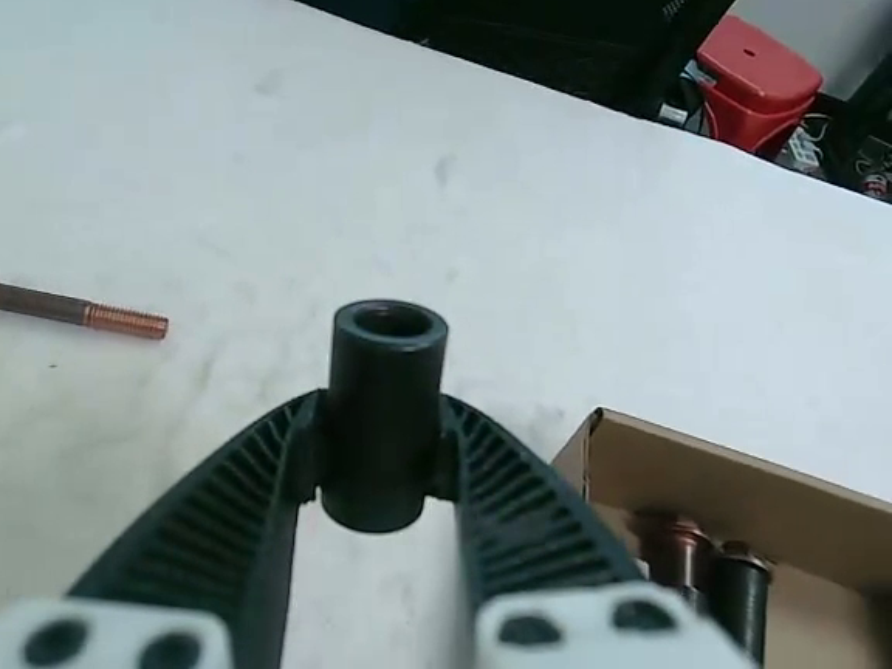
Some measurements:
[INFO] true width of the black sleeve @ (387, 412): 21 mm.
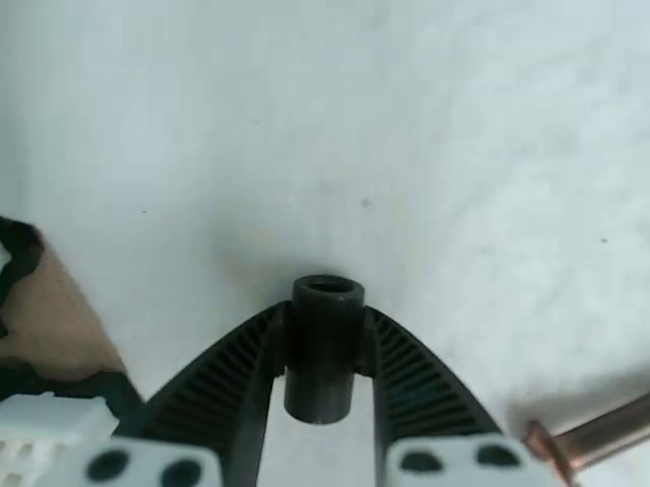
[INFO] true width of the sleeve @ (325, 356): 19 mm.
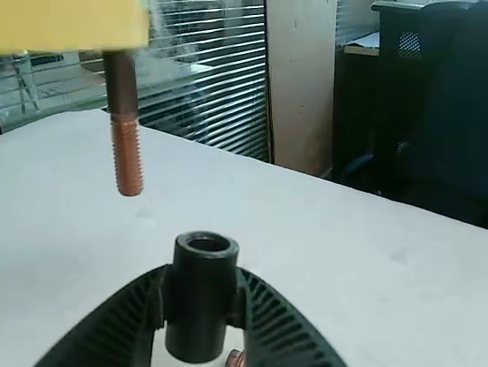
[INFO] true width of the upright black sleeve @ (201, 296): 22 mm.
